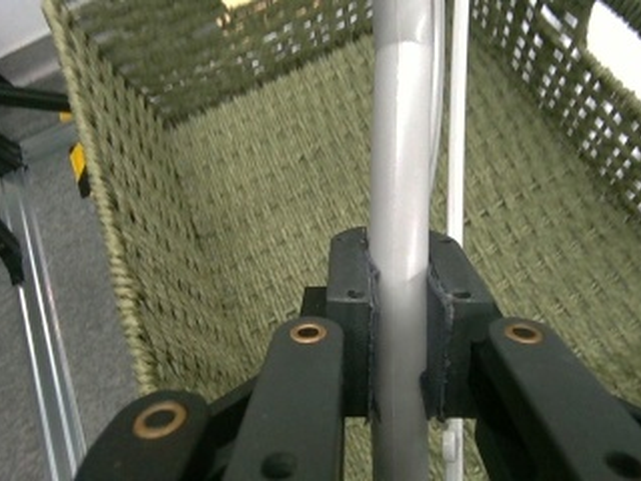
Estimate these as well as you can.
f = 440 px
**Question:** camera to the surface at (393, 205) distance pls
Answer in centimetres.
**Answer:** Roughly 8.7 cm

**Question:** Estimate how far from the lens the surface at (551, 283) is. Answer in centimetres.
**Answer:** Roughly 24.7 cm

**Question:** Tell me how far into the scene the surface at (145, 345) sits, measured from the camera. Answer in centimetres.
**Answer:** Roughly 16.3 cm

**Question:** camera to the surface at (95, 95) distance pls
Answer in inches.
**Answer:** Roughly 9.1 in

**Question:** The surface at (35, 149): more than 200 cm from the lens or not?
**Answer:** No

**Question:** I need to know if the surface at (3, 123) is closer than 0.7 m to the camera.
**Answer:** No

